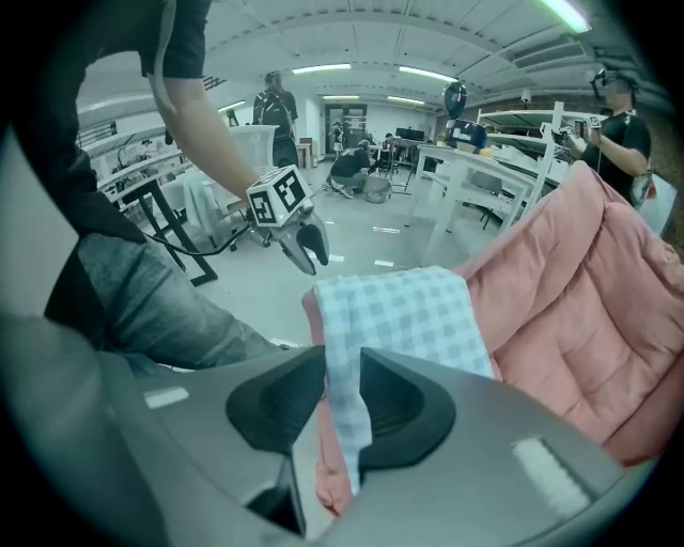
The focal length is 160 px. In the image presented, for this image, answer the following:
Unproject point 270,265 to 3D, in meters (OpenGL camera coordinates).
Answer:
(-0.524, 0.016, -1.068)

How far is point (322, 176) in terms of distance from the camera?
10.111ft

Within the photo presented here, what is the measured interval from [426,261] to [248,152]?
4.769ft

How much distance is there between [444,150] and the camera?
2.284 ft

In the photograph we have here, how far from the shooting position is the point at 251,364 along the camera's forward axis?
68 millimetres

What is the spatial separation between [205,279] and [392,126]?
662.8 cm

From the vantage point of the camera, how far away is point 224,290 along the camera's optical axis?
888 millimetres

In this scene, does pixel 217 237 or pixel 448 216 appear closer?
pixel 448 216

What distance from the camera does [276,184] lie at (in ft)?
0.682

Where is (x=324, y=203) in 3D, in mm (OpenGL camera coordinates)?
(-276, 832, -1989)

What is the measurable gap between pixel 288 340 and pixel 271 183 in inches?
27.55

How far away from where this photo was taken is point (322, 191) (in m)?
2.356

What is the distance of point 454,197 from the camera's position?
0.748 metres

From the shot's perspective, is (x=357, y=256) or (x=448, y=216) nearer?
(x=448, y=216)

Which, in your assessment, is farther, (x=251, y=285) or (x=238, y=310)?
(x=251, y=285)

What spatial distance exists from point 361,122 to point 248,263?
605.7cm

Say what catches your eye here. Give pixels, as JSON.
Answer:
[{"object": "cloth", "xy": [401, 315]}]

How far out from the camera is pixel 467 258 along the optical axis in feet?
4.097
